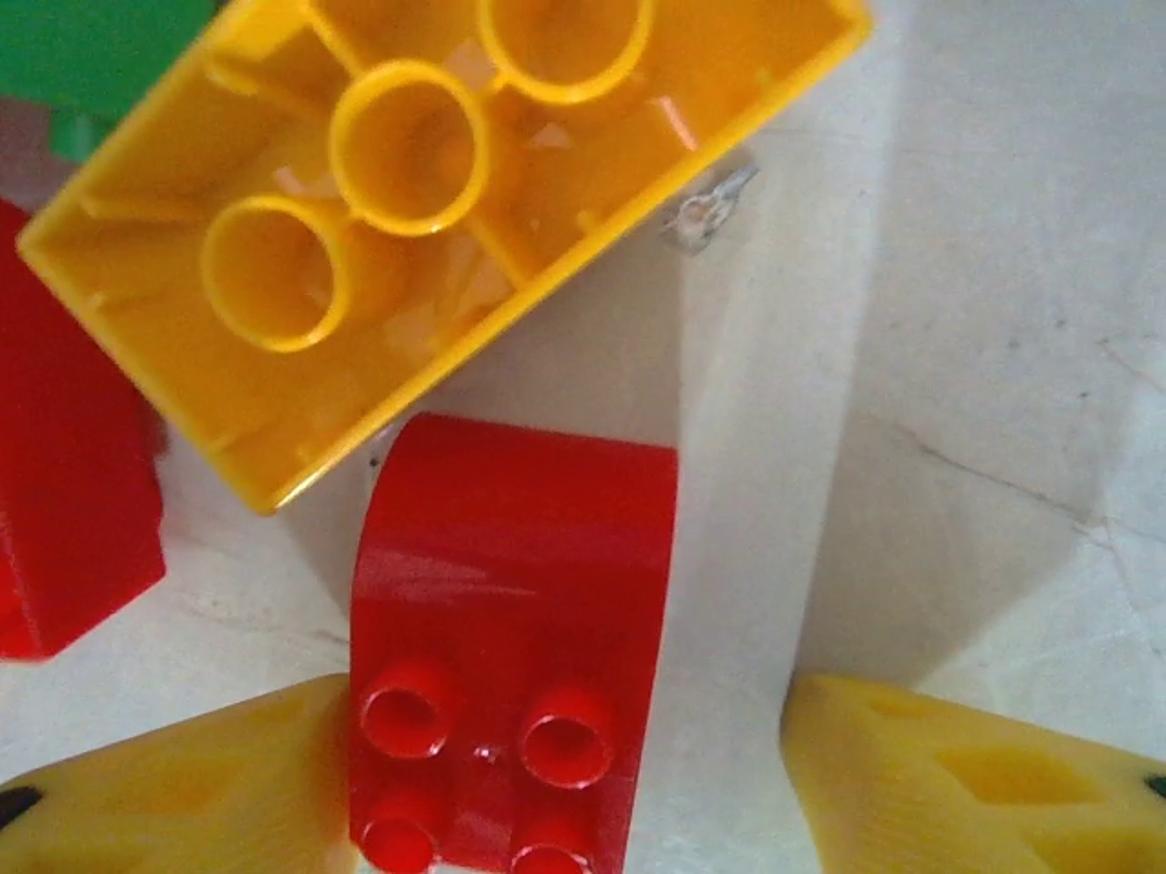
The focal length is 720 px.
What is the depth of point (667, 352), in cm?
8.0
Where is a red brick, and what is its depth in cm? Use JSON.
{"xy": [514, 638], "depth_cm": 7.1}
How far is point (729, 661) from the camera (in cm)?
9.0
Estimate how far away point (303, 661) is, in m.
0.098
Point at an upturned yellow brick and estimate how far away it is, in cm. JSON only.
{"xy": [438, 201], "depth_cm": 6.2}
